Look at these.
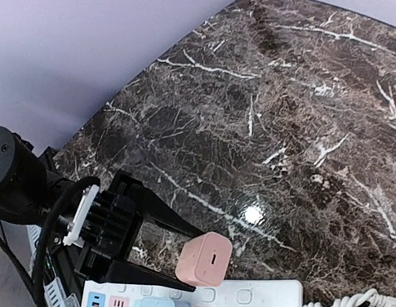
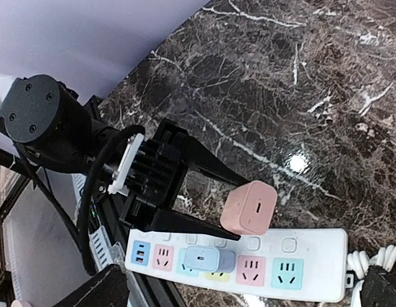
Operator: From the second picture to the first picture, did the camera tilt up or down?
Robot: up
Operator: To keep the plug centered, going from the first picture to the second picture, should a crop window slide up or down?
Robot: up
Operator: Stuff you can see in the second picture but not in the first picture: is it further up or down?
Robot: down
